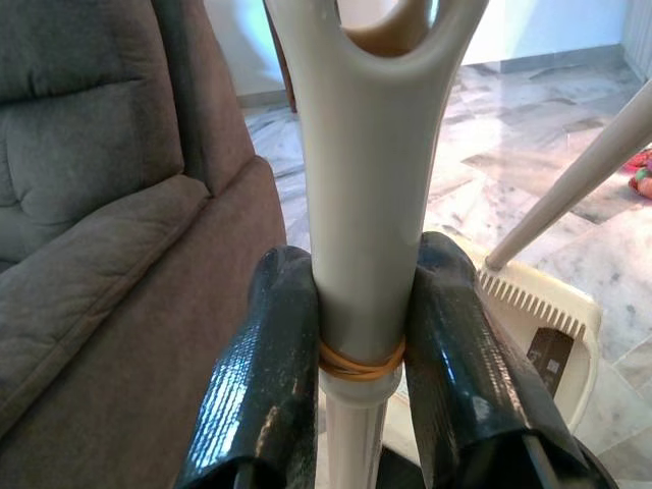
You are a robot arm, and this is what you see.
Q1. How long would a straight line from the point at (202, 310) to the point at (412, 136) be in millimetres? Just the number.
A1. 816

Q2. How long would a straight line from the point at (61, 87) to the point at (116, 191) be in millimetres? Just the number.
A2. 213

Q3. How long would a straight line from the point at (208, 56) to the point at (402, 323) be in millimetres? Just the number.
A3. 914

